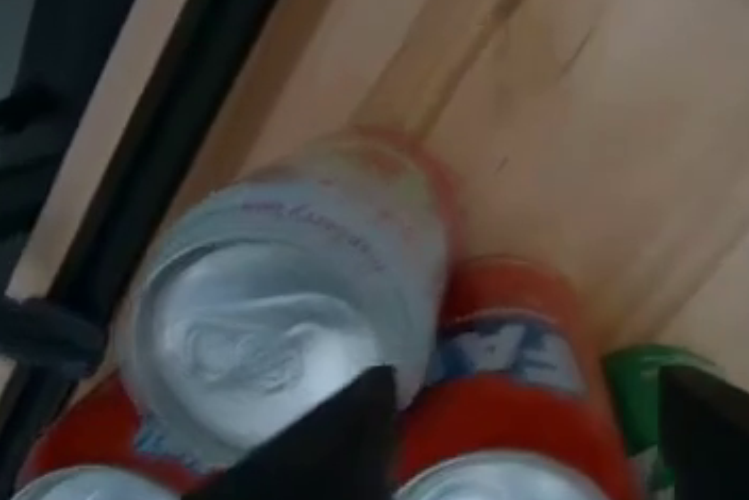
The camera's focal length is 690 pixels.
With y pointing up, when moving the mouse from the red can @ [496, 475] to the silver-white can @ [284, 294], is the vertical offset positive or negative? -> Positive.
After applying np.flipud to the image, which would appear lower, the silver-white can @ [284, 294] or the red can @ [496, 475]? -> The silver-white can.
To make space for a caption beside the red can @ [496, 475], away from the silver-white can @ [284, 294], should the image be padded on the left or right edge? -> Right.
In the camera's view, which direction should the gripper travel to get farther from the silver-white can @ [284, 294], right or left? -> Right.
